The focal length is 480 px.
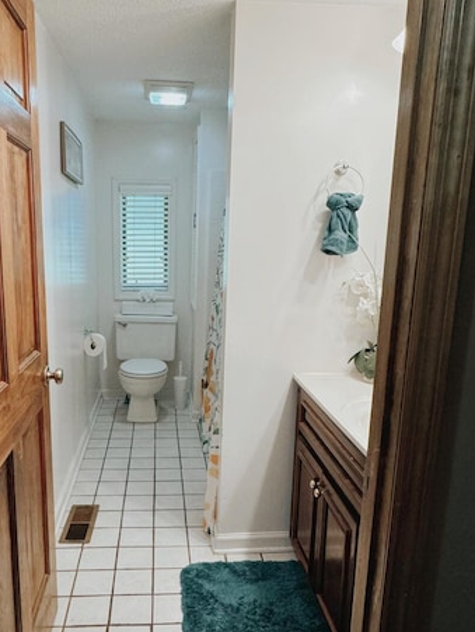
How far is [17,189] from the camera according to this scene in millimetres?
1361

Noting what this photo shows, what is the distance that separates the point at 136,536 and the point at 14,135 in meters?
1.90

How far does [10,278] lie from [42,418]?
1.81 feet

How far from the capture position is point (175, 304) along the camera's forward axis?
4345 millimetres

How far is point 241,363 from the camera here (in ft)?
7.28

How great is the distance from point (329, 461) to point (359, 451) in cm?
28

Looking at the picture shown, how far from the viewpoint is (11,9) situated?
50.9 inches

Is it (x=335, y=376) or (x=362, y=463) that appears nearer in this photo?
(x=362, y=463)

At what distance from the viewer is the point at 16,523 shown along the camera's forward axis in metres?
1.27

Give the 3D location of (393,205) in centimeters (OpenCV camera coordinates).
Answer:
(26, -19, 86)

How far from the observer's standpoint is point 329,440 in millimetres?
1776

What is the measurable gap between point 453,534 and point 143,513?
2015 mm

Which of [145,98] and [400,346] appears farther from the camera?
[145,98]

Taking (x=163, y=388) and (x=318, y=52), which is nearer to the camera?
(x=318, y=52)

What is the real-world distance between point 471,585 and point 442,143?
0.76 meters

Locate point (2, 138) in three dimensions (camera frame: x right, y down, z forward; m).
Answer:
(-0.62, -0.46, 1.22)

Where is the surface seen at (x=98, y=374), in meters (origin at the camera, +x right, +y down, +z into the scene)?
(-1.29, 0.55, 4.24)

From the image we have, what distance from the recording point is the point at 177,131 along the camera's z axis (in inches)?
165

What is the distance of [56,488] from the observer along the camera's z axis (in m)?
2.41

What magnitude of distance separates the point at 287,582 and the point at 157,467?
128 centimetres

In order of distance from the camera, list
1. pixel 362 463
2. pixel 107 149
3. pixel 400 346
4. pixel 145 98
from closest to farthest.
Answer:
pixel 400 346 < pixel 362 463 < pixel 145 98 < pixel 107 149

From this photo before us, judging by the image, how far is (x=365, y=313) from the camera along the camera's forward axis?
2.25 metres

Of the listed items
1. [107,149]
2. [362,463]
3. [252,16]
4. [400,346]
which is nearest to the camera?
[400,346]
